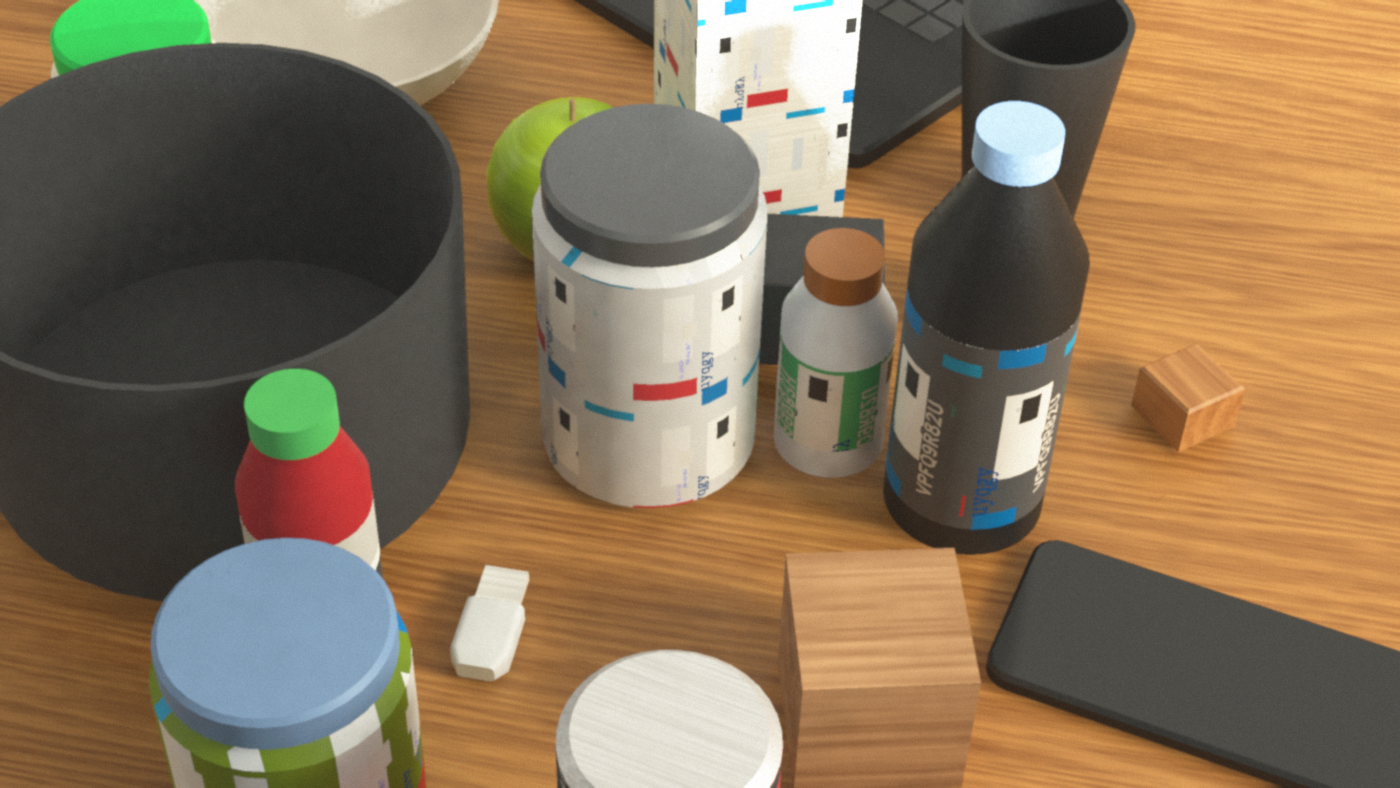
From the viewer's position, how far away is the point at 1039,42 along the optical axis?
959mm

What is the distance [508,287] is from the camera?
3.096 ft

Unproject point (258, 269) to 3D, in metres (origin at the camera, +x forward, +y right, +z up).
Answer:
(0.942, -0.192, 0.054)

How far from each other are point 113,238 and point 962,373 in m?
0.373

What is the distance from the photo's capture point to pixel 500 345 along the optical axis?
91.8cm

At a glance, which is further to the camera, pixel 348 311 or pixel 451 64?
pixel 451 64

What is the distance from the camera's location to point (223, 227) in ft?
3.060

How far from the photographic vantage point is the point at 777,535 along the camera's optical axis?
84.5 cm

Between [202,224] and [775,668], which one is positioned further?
[202,224]

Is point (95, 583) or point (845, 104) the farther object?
point (845, 104)

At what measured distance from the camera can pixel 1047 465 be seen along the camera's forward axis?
82.7 cm

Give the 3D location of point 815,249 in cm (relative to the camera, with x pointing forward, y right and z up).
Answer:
(81.5, 4.3, 5.4)

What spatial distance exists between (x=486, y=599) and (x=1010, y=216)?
23.9cm

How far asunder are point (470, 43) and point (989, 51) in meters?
0.267

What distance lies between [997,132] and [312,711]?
295mm

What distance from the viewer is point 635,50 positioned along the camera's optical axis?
1070 millimetres

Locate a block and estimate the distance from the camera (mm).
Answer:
(1187,397), 870 mm

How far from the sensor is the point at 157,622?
68.3 centimetres
